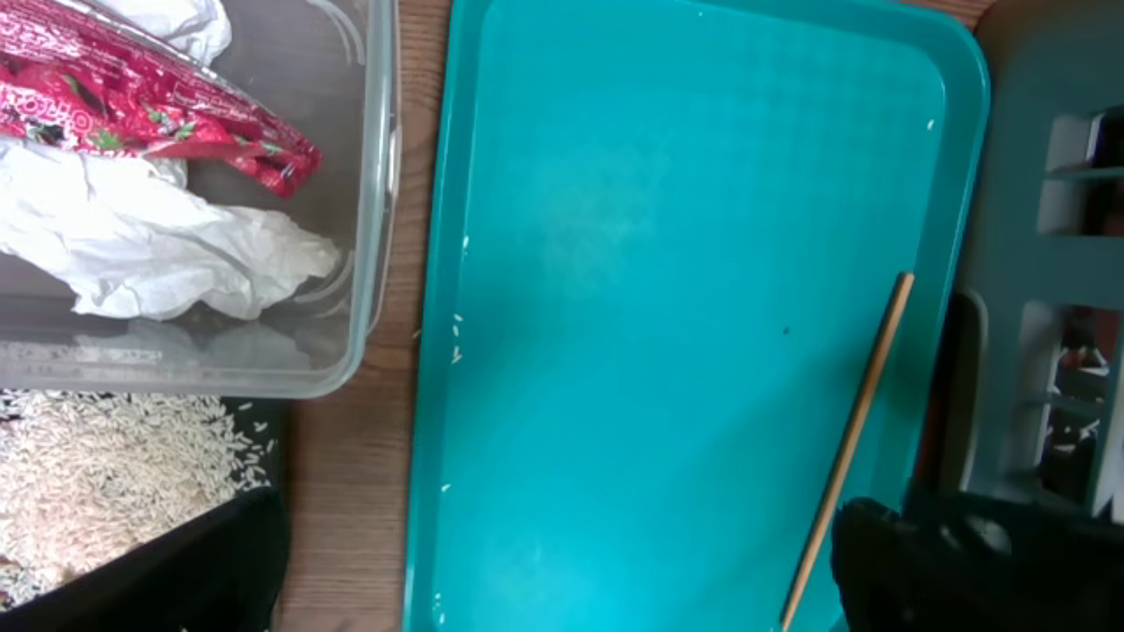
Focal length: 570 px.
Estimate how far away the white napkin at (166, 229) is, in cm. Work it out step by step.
Physical size ≈ 6.3 cm
Edges: (153, 319), (174, 175)
Size in the image = √((174 - 153)² + (319 - 175)²) = 146 px
Depth = focal length · physical size / size in the image = 570 · 6.3 / 146 = 24.6 cm
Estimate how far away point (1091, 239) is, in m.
0.28
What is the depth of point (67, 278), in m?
0.23
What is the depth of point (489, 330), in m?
0.31
